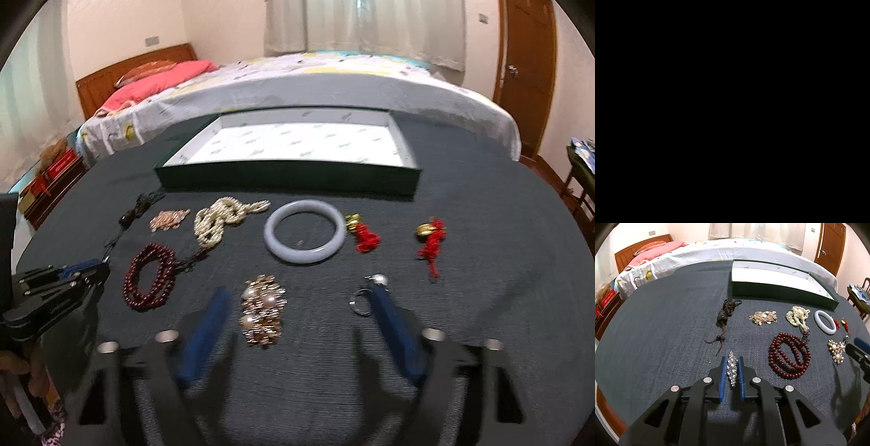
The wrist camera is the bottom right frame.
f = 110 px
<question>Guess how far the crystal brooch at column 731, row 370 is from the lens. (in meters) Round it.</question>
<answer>About 0.12m.</answer>
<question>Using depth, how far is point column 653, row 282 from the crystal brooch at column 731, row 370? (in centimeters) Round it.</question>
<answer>About 48cm.</answer>
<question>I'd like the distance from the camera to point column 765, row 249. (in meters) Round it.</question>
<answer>About 0.41m.</answer>
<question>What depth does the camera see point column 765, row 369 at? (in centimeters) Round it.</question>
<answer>About 12cm.</answer>
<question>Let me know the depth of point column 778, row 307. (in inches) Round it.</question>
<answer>About 8in.</answer>
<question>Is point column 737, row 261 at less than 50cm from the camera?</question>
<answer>Yes.</answer>
